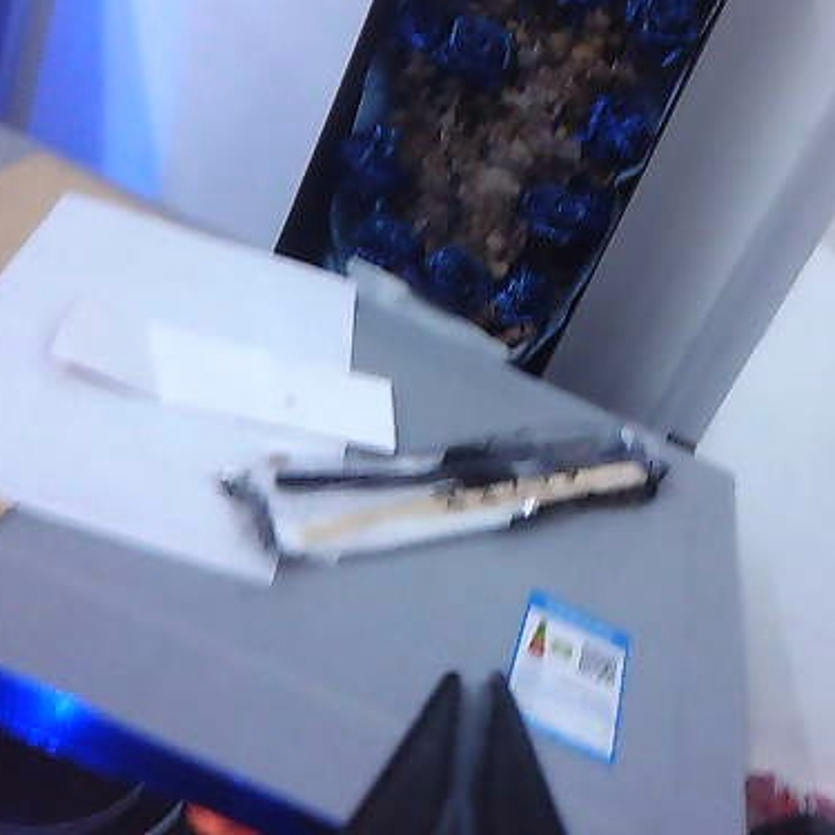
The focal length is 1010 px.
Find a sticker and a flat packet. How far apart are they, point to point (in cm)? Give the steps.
Sticker: pixel (571, 666), depth ≈ 38.9 cm
Flat packet: pixel (444, 486), depth ≈ 43.1 cm
Difference across the image ≈ 8.1 cm
Depth difference = 43.1 - 38.9 = 4.2 cm
Total distance = √(difference across the image² + depth difference²) = √(8.1² + 4.2²) = 9.1 cm
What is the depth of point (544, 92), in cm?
69.9
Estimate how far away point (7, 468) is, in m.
0.349
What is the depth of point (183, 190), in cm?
86.8
